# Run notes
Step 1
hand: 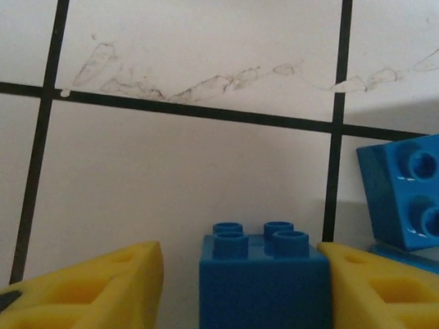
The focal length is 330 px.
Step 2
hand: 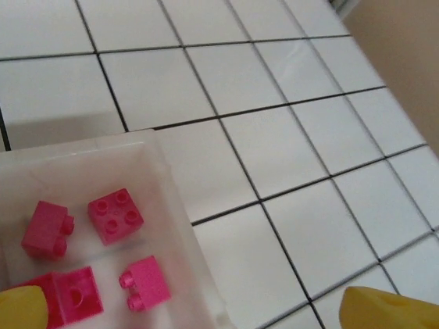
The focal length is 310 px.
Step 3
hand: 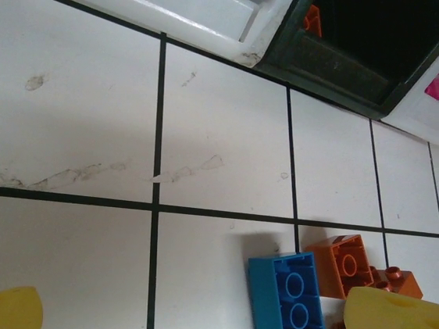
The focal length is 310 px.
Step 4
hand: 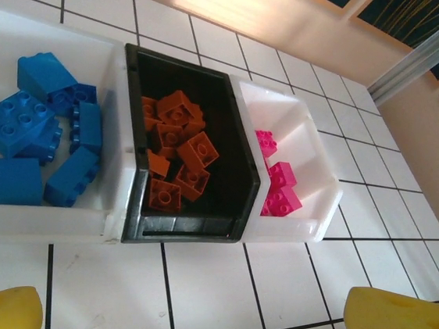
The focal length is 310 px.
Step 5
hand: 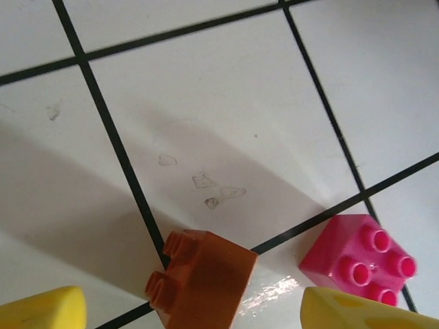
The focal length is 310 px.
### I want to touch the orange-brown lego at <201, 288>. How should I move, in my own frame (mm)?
Right 3 mm; up 4 mm; forward 1 mm.

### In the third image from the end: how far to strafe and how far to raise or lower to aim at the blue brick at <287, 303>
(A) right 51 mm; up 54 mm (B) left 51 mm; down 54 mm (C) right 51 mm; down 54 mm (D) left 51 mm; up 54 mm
C

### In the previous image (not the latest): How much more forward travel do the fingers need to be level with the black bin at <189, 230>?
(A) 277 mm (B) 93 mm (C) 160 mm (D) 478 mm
C

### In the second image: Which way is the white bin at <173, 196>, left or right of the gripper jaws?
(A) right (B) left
B

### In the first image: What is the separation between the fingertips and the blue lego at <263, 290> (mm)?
17 mm.

